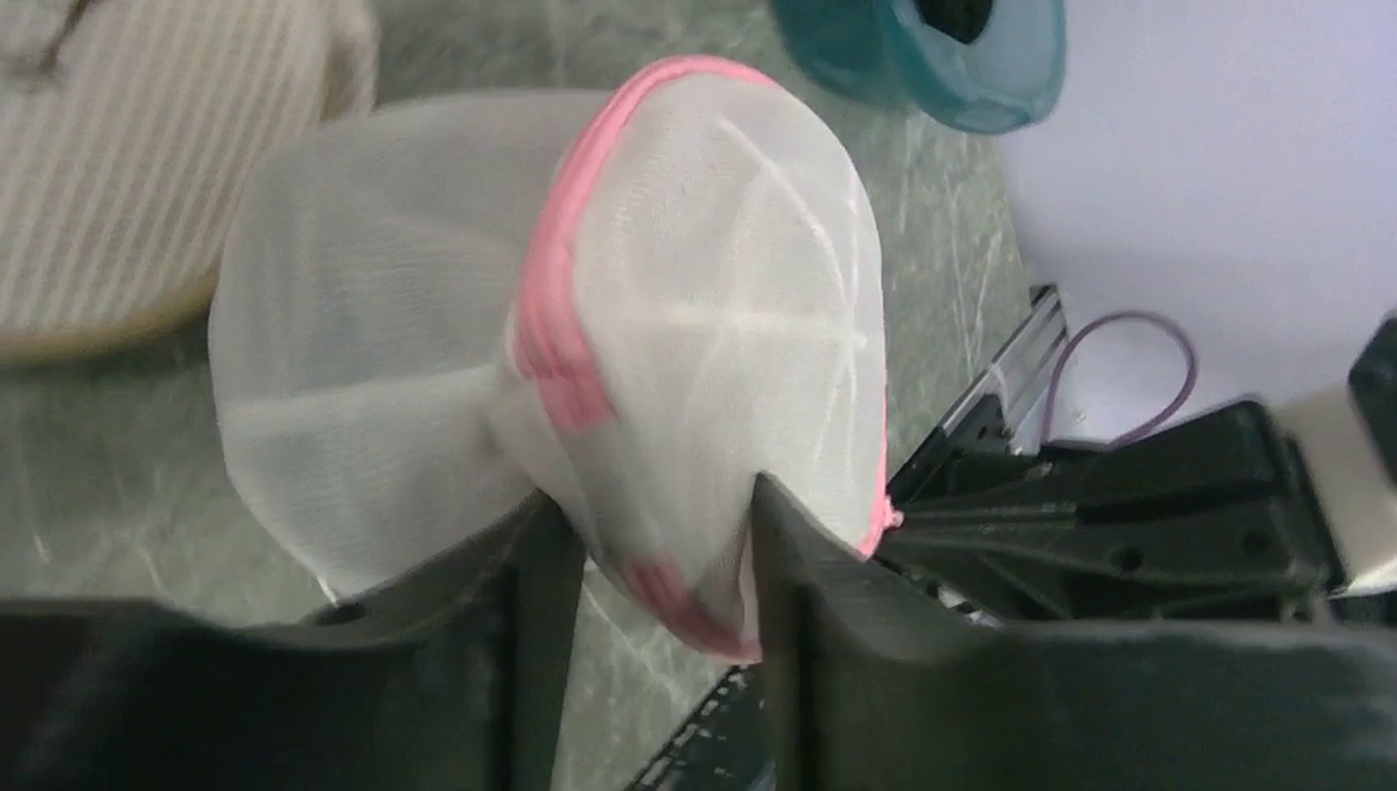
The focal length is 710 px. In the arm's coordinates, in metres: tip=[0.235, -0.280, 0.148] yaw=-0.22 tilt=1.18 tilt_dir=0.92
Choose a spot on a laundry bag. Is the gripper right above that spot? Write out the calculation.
Laundry bag: pixel (152, 98)
Where the gripper would land: (667, 483)
Offset right in the picture ~ -0.082 m
Offset up in the picture ~ 0.091 m
Picture right, in the arm's axes = (cos(yaw), sin(yaw)) = (cos(-0.22), sin(-0.22)) = (0.976, -0.218)
Picture up, in the arm's axes = (-sin(yaw), cos(yaw)) = (0.218, 0.976)
Move = offset right * picture right + offset up * picture up = -0.082 * (0.976, -0.218) + 0.091 * (0.218, 0.976) = (-0.060, 0.107) m
Target = tip + move = (0.235, -0.280) + (-0.060, 0.107) = (0.175, -0.173) m
Distance to move = sqrt((-0.060)**2 + 0.107**2) = 0.123 m
Lined up (within 0.02 m)? 0.123 >= 0.02, so no
